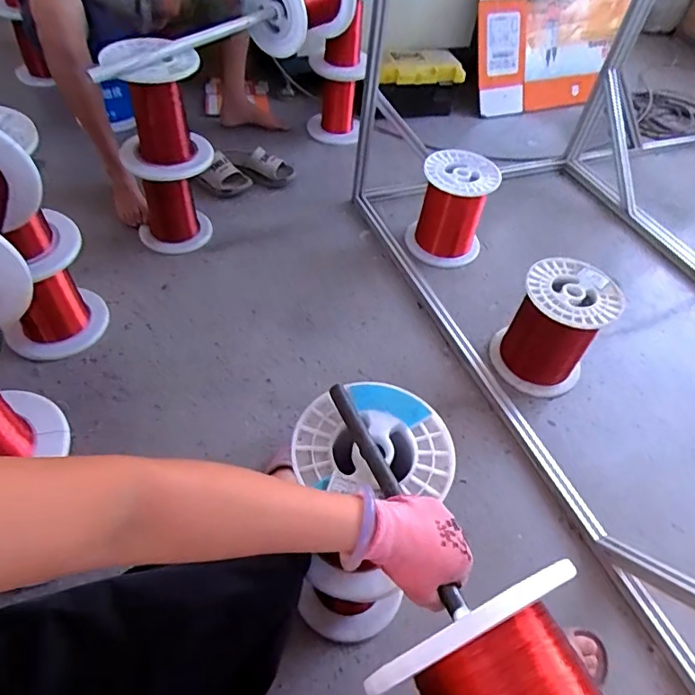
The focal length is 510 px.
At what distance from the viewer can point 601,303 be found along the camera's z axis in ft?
3.327

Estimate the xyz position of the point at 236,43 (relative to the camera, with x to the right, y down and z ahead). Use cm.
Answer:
(-35.8, -98.0, 164.0)

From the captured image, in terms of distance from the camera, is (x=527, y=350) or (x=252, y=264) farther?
(x=252, y=264)

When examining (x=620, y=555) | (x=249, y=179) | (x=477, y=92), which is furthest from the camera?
(x=477, y=92)

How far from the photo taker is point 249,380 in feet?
3.629

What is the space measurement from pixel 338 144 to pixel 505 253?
0.745 m

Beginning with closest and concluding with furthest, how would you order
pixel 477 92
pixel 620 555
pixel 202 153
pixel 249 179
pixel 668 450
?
pixel 620 555, pixel 668 450, pixel 202 153, pixel 249 179, pixel 477 92

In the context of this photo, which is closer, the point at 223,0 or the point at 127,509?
the point at 127,509

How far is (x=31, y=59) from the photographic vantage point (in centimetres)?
173.4

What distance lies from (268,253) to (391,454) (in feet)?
3.223

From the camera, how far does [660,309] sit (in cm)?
136.4

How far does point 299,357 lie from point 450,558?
0.768 metres

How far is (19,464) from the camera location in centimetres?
29.7

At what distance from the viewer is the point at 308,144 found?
1.808 metres

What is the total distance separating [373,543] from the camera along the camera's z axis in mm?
403

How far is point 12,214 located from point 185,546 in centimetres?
71.3

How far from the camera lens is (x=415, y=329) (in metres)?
1.234

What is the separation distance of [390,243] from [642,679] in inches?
42.96

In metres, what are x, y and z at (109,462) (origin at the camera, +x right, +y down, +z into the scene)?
(-0.154, 0.075, 0.328)

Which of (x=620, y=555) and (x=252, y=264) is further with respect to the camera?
(x=252, y=264)

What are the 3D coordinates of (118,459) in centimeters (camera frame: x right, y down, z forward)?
(-14.9, 7.3, 33.3)

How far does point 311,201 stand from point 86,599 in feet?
4.206

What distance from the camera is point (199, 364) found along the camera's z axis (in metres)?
1.136
